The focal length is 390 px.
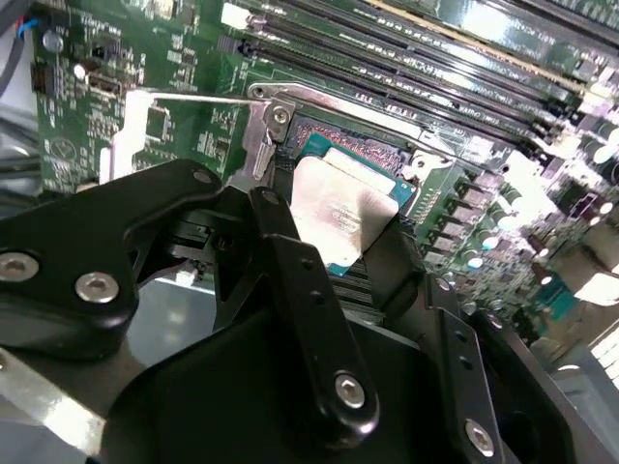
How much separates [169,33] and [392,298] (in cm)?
13.8

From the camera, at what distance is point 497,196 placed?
0.199 m

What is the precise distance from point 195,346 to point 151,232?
0.033 m

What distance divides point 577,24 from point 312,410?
17.5cm

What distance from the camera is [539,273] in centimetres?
21.8

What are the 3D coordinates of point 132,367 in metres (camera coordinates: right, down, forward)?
(-0.029, 0.023, 0.063)

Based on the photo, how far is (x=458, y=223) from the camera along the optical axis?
20.1cm

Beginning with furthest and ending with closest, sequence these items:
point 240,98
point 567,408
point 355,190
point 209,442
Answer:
1. point 240,98
2. point 355,190
3. point 567,408
4. point 209,442

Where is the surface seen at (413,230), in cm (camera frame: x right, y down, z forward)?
(4.0, 0.0, 14.7)

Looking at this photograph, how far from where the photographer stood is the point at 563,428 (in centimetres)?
8.1

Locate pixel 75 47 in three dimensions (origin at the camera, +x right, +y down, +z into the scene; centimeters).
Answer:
(-9.9, -7.8, 16.1)

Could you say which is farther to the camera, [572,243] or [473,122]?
[572,243]

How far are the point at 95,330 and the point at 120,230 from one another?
0.023 m

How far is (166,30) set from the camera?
15.7 centimetres

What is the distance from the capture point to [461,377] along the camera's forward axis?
0.078 m

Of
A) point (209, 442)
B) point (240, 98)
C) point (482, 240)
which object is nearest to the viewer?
point (209, 442)

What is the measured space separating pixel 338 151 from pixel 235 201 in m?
0.045

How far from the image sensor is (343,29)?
0.153 m

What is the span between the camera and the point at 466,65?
160mm

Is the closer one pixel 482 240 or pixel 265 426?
pixel 265 426

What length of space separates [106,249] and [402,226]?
105 millimetres

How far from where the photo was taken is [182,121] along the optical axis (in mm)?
179

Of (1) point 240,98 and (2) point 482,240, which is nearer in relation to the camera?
(1) point 240,98
